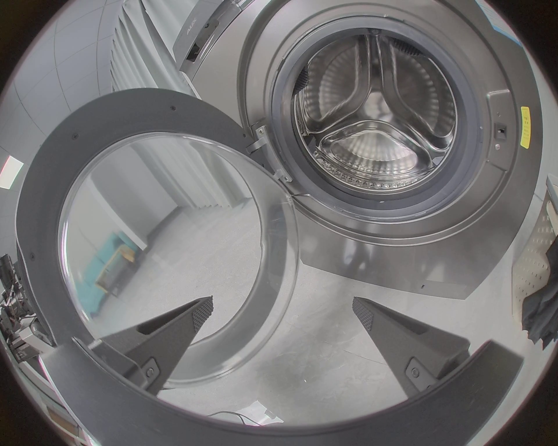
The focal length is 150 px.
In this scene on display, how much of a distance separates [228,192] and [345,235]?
1175mm

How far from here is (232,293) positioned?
69.2 cm

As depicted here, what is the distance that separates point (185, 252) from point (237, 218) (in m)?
0.601

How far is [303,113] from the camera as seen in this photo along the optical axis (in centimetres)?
45.5

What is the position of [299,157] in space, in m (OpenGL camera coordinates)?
(0.040, 0.131, -0.288)

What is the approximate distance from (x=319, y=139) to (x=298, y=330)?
656 mm

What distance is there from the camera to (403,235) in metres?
0.236

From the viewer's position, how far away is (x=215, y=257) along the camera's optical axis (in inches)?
39.38

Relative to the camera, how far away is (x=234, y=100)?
22.8 cm

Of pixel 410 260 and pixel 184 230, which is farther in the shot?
pixel 184 230

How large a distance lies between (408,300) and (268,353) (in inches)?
18.59

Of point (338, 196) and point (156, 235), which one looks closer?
point (338, 196)

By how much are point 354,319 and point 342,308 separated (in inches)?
2.12

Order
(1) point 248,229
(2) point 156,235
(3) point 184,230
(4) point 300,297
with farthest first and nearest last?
(2) point 156,235 → (3) point 184,230 → (1) point 248,229 → (4) point 300,297

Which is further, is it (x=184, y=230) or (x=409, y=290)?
(x=184, y=230)

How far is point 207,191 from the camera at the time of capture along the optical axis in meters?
1.467

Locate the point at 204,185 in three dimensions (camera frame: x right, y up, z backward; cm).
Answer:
(-74.8, 37.5, -140.1)

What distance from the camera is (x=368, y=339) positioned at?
319 mm

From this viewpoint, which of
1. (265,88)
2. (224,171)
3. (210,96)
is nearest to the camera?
(265,88)

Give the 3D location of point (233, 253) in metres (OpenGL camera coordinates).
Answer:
(-0.296, -0.194, -0.943)

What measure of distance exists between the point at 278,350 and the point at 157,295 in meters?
1.155

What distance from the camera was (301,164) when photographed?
29.1cm

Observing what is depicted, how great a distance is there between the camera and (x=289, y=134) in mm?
254
